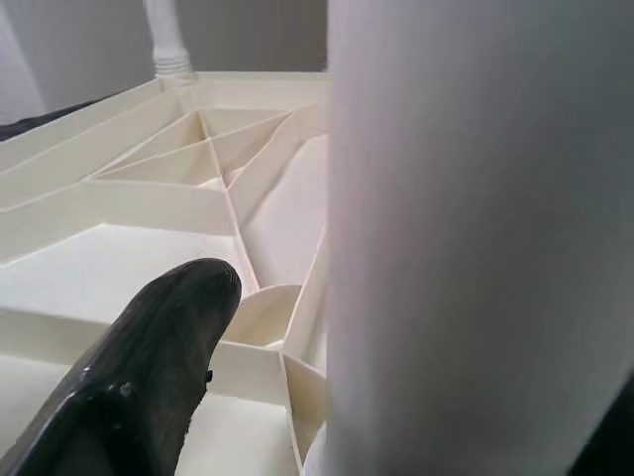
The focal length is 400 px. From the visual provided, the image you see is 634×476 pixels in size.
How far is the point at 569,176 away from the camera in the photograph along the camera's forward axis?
4.0 centimetres

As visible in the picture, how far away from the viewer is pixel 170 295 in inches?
2.86

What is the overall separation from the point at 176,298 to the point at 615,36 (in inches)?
2.74

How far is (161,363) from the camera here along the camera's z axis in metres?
0.06

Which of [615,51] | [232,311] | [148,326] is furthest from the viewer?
[232,311]

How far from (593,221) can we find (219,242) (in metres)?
0.22

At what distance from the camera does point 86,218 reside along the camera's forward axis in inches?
9.98

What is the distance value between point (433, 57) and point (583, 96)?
14 mm

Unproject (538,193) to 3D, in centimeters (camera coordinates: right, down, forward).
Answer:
(2.3, -0.4, 4.1)

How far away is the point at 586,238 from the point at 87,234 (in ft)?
0.88

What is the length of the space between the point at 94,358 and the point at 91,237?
8.41 inches

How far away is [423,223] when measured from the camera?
4.4cm

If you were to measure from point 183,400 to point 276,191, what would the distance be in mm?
229

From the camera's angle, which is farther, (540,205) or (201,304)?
(201,304)

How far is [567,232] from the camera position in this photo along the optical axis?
0.04 metres

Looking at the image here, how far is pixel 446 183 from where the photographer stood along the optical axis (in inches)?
1.60

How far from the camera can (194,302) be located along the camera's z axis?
0.07 metres

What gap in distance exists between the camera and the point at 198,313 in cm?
7.5

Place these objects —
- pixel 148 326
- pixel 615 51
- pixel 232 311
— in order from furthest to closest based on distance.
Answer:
pixel 232 311
pixel 148 326
pixel 615 51

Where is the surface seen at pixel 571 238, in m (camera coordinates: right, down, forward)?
(0.028, 0.001, 0.043)

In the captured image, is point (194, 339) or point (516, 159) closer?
point (516, 159)

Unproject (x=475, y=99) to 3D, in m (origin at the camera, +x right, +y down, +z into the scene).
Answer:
(0.015, -0.012, 0.037)

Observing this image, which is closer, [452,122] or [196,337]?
[452,122]
